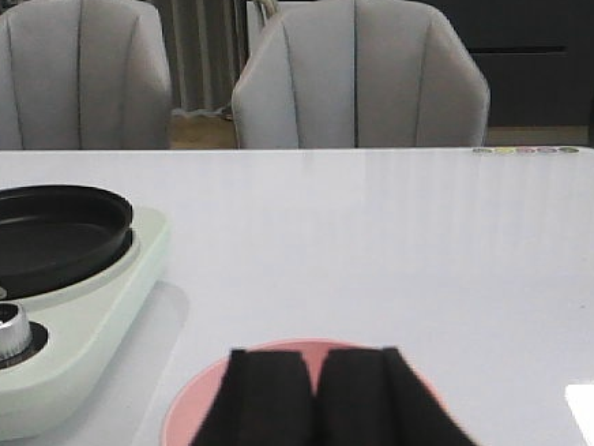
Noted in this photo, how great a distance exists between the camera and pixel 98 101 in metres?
1.43

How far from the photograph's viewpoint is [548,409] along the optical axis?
41.1 cm

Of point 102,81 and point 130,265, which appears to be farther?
point 102,81

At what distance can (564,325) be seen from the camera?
19.62 inches

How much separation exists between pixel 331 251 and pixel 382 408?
0.53 meters

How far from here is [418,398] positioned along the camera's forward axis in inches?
3.79

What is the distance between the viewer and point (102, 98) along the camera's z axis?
1.42m

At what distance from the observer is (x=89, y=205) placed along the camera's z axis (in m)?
0.55

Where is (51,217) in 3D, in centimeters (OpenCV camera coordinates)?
(-20.3, -0.5, 55.7)

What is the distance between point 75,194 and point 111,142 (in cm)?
91.5

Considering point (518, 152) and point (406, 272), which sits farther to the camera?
point (518, 152)

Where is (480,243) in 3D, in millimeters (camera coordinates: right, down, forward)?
(173, 19, 632)

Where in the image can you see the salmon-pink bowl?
[205,404]

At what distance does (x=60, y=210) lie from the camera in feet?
1.83

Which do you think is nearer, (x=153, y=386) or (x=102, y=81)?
(x=153, y=386)

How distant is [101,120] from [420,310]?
1.08 meters

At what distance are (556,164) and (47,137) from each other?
1076 mm

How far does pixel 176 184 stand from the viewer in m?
0.80
